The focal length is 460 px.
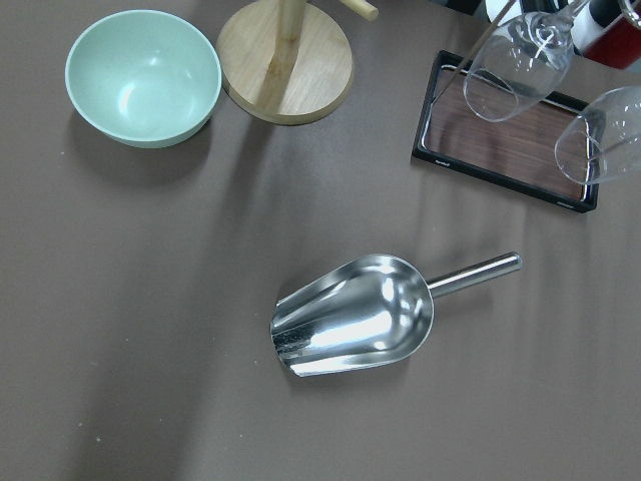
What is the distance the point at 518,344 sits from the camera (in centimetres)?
47.1

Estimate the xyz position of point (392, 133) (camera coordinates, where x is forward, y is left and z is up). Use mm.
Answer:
(512, -78, 116)

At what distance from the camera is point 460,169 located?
0.510 meters

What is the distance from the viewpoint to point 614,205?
1.754 feet

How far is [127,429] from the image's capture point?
0.394 metres

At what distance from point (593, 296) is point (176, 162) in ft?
1.513

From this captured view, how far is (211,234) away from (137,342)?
0.118 meters

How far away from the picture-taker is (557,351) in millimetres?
476

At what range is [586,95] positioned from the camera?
0.570 meters

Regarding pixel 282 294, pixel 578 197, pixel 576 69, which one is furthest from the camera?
pixel 576 69

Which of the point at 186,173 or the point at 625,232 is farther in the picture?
the point at 625,232

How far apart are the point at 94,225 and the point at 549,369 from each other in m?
0.468

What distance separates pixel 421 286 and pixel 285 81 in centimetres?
25.5

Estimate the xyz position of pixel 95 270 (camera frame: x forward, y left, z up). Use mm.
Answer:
(424, 207, -28)

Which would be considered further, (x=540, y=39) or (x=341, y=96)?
(x=341, y=96)

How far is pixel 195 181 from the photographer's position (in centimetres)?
46.1

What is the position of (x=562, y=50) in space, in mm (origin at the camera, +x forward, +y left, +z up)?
(440, -229, 179)

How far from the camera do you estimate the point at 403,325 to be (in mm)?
422

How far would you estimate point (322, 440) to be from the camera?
0.417 meters

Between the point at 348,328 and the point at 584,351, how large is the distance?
26.0 cm

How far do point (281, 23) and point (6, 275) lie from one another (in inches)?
13.01

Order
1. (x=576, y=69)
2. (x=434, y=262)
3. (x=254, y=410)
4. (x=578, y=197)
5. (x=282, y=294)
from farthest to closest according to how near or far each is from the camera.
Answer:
(x=576, y=69) > (x=578, y=197) > (x=434, y=262) > (x=282, y=294) > (x=254, y=410)

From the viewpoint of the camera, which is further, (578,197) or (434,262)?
(578,197)
